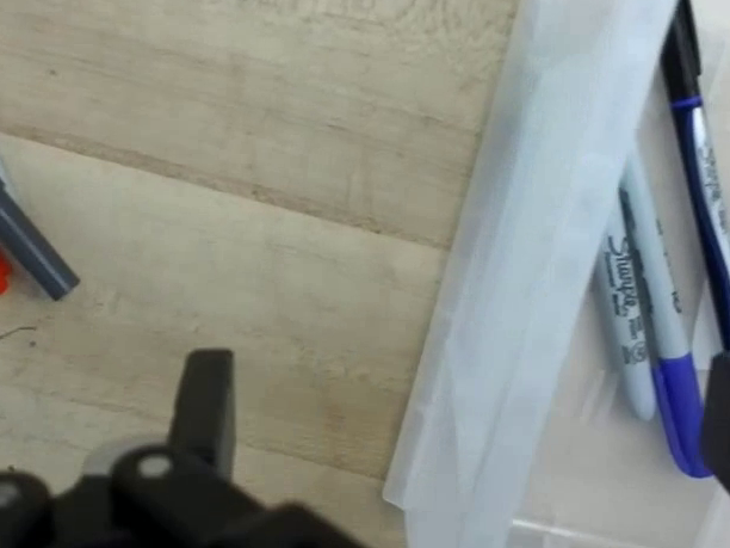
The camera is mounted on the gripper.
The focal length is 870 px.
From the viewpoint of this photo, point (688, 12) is 28.6 cm away.
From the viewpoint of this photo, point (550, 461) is 33.1 cm away.
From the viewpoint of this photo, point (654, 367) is 31.4 cm away.
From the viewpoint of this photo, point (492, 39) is 29.5 cm away.
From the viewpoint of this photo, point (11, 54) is 28.8 cm away.
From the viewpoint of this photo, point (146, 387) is 32.1 cm away.
